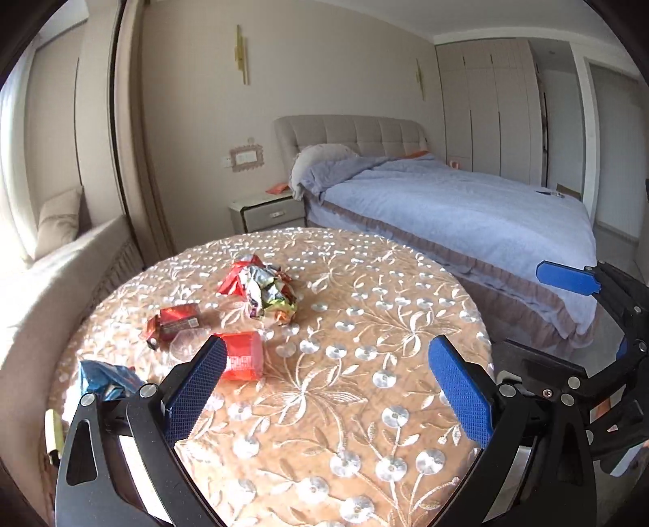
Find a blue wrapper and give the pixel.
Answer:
[108, 377]

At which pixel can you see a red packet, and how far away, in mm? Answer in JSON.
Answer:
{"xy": [243, 355], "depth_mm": 230}

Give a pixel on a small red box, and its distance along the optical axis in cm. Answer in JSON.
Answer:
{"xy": [179, 320], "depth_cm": 30.3}

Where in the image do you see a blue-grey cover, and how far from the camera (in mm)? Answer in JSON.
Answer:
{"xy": [467, 207], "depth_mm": 900}

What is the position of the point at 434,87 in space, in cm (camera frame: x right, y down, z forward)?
(151.9, -258.0, 254.7)

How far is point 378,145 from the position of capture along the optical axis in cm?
227.0

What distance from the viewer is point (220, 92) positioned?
1436 mm

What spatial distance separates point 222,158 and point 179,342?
178.3cm

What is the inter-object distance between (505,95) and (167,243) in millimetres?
3985

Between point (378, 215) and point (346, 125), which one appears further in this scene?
point (346, 125)

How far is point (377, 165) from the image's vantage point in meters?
1.842

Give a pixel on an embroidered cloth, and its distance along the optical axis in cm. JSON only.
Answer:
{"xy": [365, 385], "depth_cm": 23.5}

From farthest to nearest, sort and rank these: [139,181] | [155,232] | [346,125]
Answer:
[346,125] > [155,232] > [139,181]

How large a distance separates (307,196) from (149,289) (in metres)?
1.408

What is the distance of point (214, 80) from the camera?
4.466 ft

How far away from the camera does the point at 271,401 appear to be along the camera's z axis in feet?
0.738

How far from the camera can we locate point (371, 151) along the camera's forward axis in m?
2.240

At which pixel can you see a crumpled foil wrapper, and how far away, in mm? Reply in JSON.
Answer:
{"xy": [264, 288], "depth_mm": 319}

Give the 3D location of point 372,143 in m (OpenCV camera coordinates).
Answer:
(0.470, -1.284, 2.238)

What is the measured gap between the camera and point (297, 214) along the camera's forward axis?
1.765m

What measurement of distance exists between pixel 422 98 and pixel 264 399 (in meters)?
3.546

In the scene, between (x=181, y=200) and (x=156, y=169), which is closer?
(x=156, y=169)

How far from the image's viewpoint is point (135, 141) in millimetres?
987
